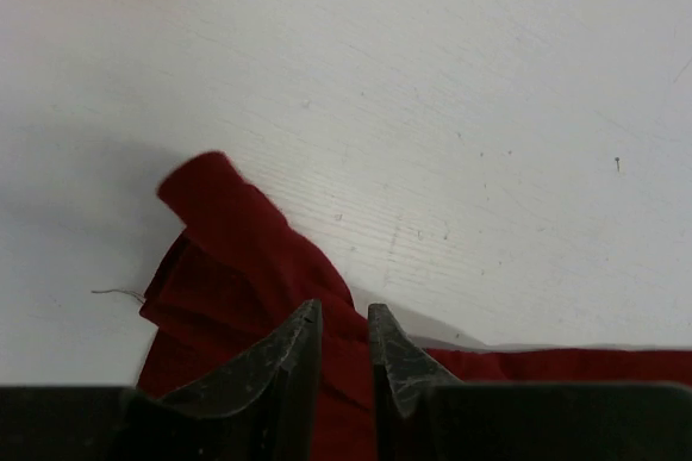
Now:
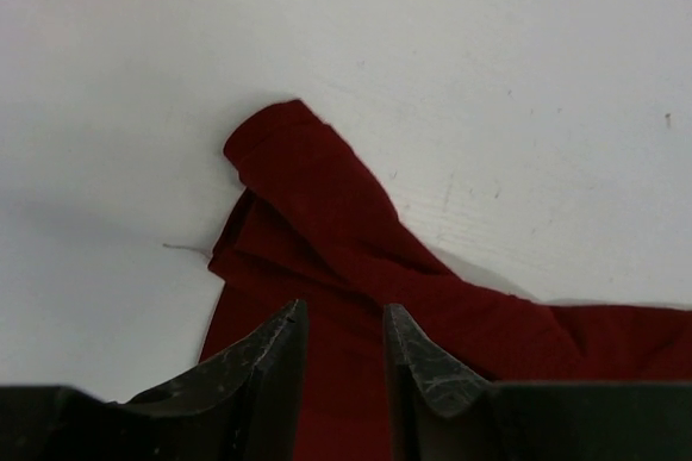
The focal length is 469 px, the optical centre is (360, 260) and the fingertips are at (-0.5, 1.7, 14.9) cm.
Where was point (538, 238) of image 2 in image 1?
[488, 280]
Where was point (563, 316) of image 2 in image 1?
[510, 361]
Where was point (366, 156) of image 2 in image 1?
[309, 199]
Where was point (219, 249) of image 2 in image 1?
[152, 293]
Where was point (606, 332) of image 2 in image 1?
[553, 376]
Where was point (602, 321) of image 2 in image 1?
[549, 364]
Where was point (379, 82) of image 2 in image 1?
[324, 123]
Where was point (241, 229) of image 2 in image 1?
[172, 274]
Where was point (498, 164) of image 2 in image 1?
[447, 206]
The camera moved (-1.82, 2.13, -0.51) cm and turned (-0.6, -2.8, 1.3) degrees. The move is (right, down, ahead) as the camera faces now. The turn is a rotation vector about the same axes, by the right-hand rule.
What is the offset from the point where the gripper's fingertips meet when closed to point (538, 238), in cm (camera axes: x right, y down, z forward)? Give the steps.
Same point in image 1: (488, 280)
Lens distortion: small
Without the rotation = (488, 280) rotated by (0.6, 2.8, -1.3) degrees = (513, 272)
Shift in y = 272 - 238 = 34 px
Pixels from centre = 272 - 260 = 12 px
Depth = (focal length × move down - pixels from centre × move ahead) / shift = (469 × 2.13 - 12 × (-0.51)) / 34 = (998.97 - (-6.12)) / 34 = 1005.09 / 34 = 29.6 cm
Right of the camera = (x - centre x) × depth / focal length = (538 - 360) × 29.6 / 469 = 11.2 cm
Down from the camera = (y - centre y) × depth / focal length = (238 - 260) × 29.6 / 469 = -1.4 cm
Offset = (right, down, depth) - fingertips = (11.2, -1.4, 29.6) - (-0.5, 1.7, 14.9) = (11.7, -3.1, 14.7) cm
If I closed now, would that point be between the fingertips? no
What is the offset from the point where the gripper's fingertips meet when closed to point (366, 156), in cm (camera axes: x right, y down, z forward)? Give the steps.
Same point in image 1: (309, 199)
Lens distortion: small
Without the rotation = (309, 199) rotated by (0.6, 2.8, -1.3) degrees = (331, 195)
Shift in y = 195 - 156 = 39 px
Pixels from centre = 195 - 260 = -65 px
Depth = (focal length × move down - pixels from centre × move ahead) / shift = (469 × 2.13 - (-65) × (-0.51)) / 39 = (998.97 - 33.15) / 39 = 965.82 / 39 = 24.8 cm
Right of the camera = (x - centre x) × depth / focal length = (366 - 360) × 24.8 / 469 = 0.3 cm
Down from the camera = (y - centre y) × depth / focal length = (156 - 260) × 24.8 / 469 = -5.5 cm
Offset = (right, down, depth) - fingertips = (0.3, -5.5, 24.8) - (-0.5, 1.7, 14.9) = (0.8, -7.2, 9.9) cm
If I closed now, would that point be between the fingertips? no
